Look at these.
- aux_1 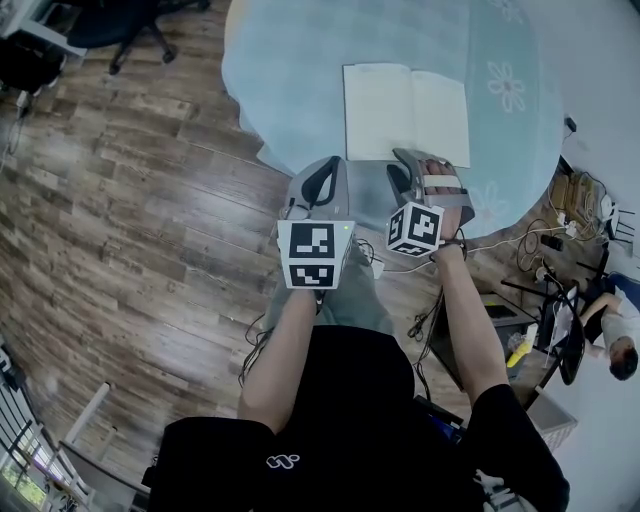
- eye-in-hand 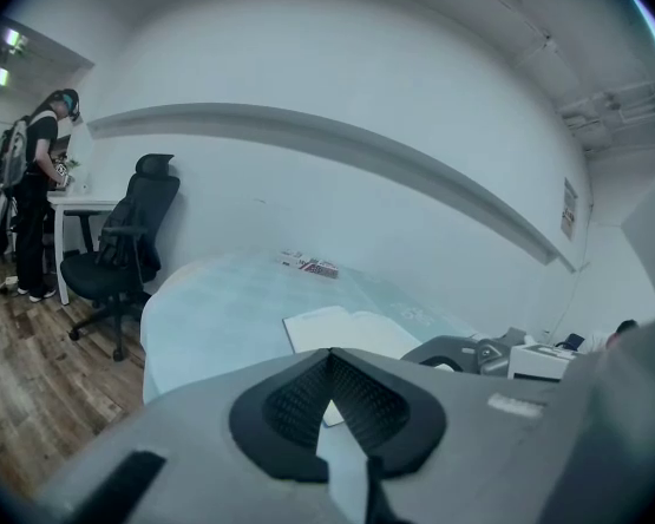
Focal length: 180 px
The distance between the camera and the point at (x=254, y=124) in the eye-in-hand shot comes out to 88.5 cm.
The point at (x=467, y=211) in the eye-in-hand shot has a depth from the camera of 102.2 cm.
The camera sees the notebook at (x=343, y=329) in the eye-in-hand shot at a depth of 33.1 cm.
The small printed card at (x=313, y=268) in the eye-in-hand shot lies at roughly 71.0 cm from the camera.
